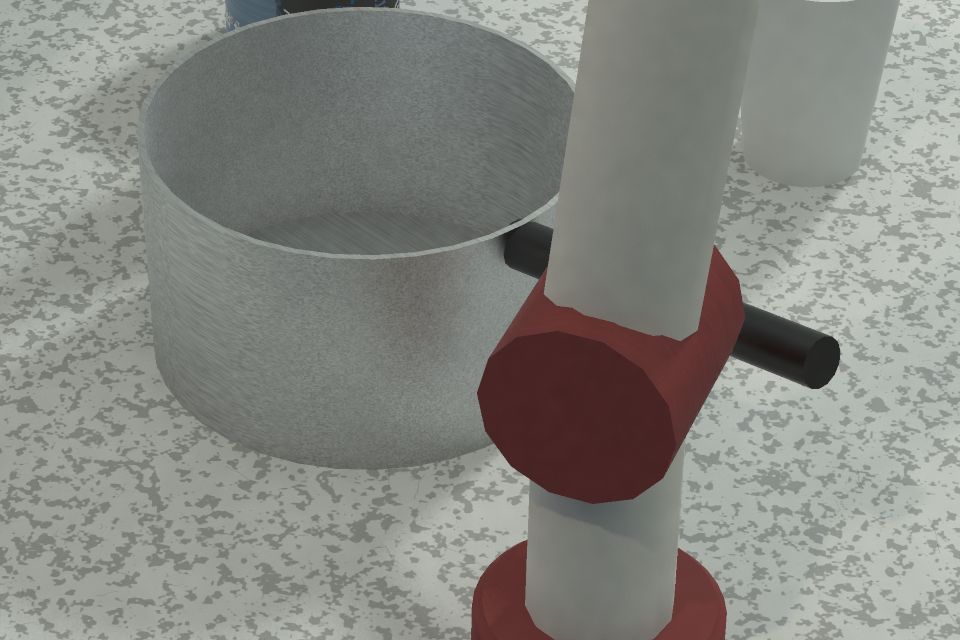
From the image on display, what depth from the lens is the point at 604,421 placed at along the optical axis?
1.24 metres

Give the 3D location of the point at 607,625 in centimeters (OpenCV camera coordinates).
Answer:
(5.0, 11.9, 132.3)

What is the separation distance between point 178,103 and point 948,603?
0.41 metres

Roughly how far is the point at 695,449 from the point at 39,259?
33.1cm

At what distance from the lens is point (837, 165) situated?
1650 millimetres

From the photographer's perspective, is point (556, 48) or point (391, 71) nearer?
point (391, 71)

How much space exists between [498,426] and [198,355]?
0.808 feet

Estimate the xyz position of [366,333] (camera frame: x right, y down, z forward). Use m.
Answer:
(-0.048, 0.006, 1.427)

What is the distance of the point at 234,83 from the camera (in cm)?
155.6

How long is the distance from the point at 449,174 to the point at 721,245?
0.13m

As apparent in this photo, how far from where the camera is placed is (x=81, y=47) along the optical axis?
5.723ft

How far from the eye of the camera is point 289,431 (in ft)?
4.81

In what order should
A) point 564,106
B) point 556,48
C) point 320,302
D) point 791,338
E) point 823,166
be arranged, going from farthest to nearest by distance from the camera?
point 556,48 → point 823,166 → point 564,106 → point 320,302 → point 791,338

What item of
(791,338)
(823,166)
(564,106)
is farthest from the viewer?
(823,166)

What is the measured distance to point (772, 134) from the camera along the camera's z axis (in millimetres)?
1640

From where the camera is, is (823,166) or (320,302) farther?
(823,166)

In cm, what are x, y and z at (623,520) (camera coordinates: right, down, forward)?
(5.5, 7.7, 129.1)

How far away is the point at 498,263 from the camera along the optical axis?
1.43m

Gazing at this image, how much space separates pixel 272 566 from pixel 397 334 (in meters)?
0.11

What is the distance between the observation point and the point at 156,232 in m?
1.46

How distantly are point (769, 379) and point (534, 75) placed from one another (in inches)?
6.86

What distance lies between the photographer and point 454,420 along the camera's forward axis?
1.47m
